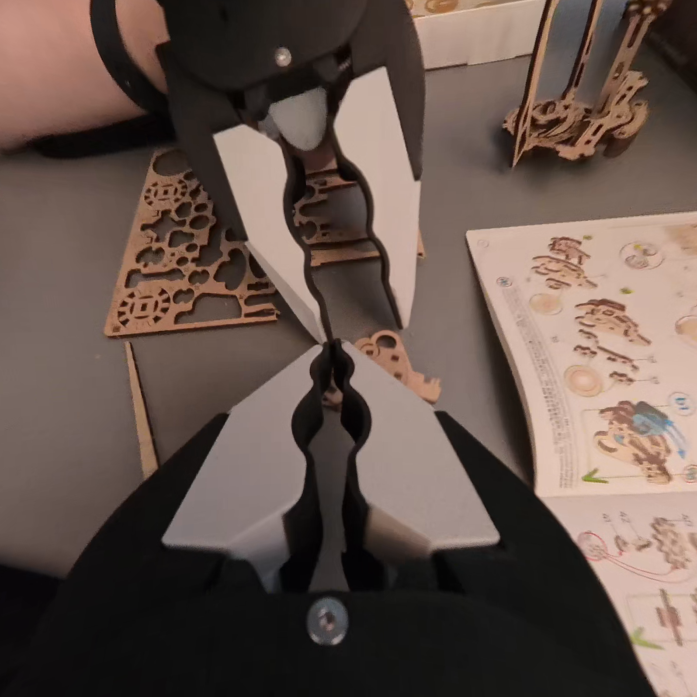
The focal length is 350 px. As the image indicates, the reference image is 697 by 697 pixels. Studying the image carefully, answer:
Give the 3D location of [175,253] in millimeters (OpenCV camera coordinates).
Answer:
(-109, -58, 219)

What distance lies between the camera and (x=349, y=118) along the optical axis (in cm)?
14.5

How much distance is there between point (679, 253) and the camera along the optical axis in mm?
198

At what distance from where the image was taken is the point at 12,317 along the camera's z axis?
20.4 cm

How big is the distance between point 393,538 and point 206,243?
0.689 feet

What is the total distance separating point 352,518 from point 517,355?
0.121m

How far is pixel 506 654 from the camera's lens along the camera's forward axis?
0.044 meters

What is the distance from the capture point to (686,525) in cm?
13.7

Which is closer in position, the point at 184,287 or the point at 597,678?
the point at 597,678

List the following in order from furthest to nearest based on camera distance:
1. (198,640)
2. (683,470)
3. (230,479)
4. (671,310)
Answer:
(671,310) → (683,470) → (230,479) → (198,640)

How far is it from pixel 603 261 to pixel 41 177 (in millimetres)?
386

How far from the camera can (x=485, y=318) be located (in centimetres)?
19.1

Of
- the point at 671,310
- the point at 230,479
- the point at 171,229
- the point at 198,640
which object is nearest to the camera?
the point at 198,640

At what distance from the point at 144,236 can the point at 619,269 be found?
276 millimetres

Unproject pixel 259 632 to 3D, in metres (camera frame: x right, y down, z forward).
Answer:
(-0.013, 0.040, 0.045)

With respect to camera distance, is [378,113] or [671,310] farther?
[671,310]

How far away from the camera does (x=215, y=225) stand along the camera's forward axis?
231 millimetres

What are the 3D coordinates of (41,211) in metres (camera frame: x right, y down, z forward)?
(-0.220, -0.096, 0.250)

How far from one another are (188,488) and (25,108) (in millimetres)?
329

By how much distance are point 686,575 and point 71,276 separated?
1.110ft

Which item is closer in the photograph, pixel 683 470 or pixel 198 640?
pixel 198 640

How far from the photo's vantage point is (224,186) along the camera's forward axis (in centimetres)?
15.0

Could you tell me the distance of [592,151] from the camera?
8.24 inches
